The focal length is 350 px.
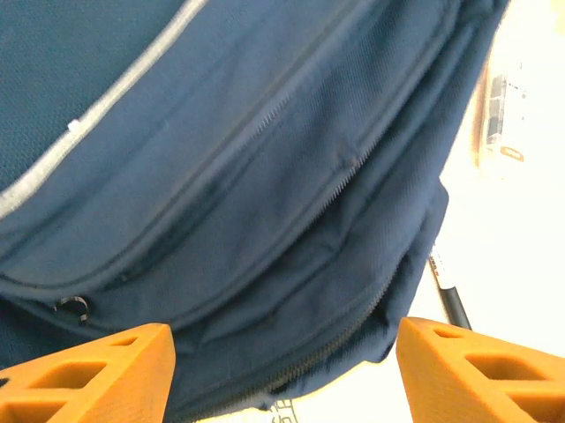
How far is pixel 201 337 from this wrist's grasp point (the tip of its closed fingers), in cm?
8.4

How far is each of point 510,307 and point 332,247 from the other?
193mm

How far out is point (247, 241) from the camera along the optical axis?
0.16 m

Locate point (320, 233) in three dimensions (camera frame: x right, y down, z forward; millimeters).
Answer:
(21, 13, 175)

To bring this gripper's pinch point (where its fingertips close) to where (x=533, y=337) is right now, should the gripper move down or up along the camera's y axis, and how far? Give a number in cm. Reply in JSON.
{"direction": "down", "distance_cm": 6.8}

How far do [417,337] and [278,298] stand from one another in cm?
9.5

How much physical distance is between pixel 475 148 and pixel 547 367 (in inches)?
10.63

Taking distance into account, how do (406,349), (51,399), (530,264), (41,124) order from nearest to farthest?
(51,399)
(406,349)
(41,124)
(530,264)

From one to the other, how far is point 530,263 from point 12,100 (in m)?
0.36

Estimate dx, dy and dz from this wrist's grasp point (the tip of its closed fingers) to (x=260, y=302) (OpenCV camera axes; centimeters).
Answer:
(-1.0, 1.1, 7.4)

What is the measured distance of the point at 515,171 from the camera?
0.29 meters

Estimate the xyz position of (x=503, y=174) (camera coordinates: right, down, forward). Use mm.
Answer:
(191, -29, 289)

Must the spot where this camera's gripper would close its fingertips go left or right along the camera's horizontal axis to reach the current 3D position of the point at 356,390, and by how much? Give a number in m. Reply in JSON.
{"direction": "right", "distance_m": 0.050}

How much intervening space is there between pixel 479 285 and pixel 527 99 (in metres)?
0.17

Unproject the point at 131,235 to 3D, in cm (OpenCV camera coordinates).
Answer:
(-6.1, 1.1, 14.3)

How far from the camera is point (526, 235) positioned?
28.8 cm

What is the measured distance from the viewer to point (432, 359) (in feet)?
0.24

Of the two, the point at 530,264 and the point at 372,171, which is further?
the point at 530,264

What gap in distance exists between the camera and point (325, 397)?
218 millimetres

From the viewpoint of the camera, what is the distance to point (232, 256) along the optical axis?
15.9 centimetres

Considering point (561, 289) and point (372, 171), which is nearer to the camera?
point (372, 171)

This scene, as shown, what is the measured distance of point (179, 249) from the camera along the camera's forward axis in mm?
159

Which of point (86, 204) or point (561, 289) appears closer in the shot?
point (86, 204)

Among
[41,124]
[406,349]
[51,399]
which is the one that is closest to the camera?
[51,399]

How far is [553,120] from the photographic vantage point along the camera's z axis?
0.33 meters

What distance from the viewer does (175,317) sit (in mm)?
157

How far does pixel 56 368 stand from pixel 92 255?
3.17 inches
